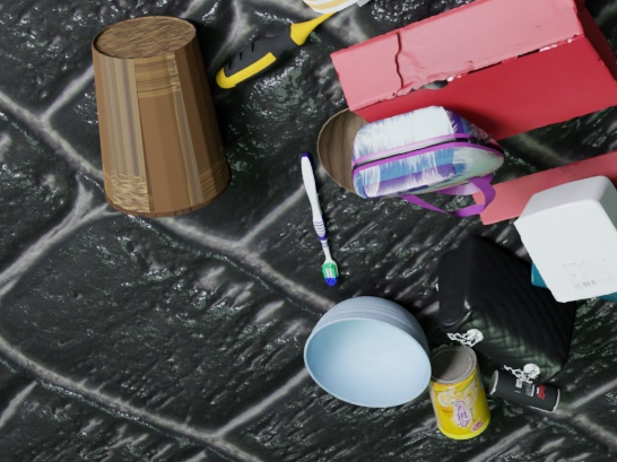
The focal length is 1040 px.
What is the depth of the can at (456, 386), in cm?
126.3
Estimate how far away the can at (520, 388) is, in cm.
127.0
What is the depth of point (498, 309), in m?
1.084
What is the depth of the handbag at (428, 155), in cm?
94.2
